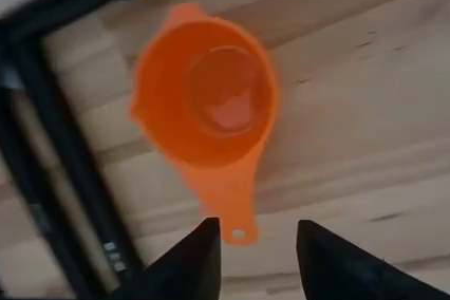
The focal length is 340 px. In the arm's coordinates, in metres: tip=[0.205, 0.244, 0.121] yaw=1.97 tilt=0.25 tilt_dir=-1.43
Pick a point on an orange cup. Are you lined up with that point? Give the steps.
Orange cup: at (206, 92)
Where the gripper would land: (297, 151)
Offset right in the picture ≈ -0.064 m
Offset up in the picture ≈ 0.040 m
Picture right, in the arm's axes = (cos(yaw), sin(yaw)) = (cos(1.97), sin(1.97)) = (-0.389, 0.921)
Picture up, in the arm's axes = (-sin(yaw), cos(yaw)) = (-0.921, -0.389)
Move = offset right * picture right + offset up * picture up = -0.064 * (-0.389, 0.921) + 0.040 * (-0.921, -0.389) = (-0.012, -0.075) m
Goal = tip + move = (0.205, 0.244) + (-0.012, -0.075) = (0.193, 0.169) m
Distance to move = sqrt((-0.012)^2 + (-0.075)^2) = 0.076 m
Lined up (within 0.02 m)? 0.076 >= 0.02, so no
